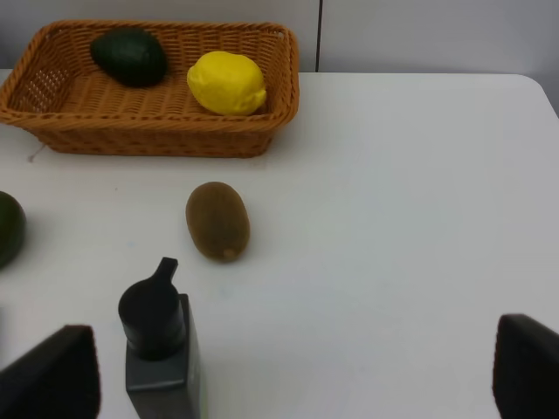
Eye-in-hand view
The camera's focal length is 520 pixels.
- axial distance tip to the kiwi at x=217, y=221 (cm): 31.0
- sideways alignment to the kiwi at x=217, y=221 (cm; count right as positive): -5.5
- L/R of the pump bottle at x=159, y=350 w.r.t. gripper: left
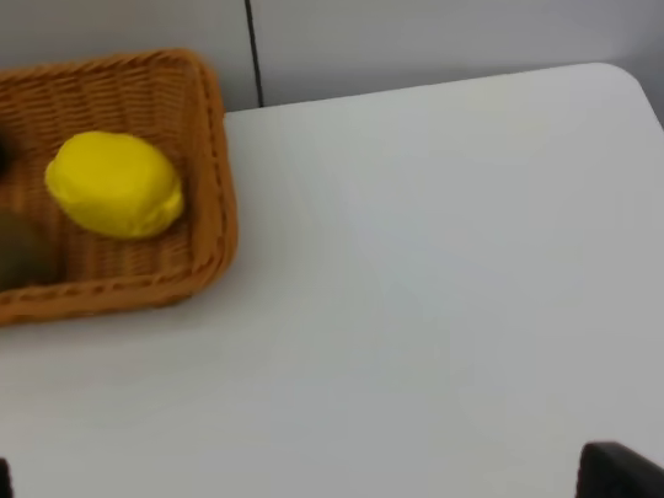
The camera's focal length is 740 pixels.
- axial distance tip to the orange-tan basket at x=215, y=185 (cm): 33.8
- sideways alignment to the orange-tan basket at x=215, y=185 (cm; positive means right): -3.4
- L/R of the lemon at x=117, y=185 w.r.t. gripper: left
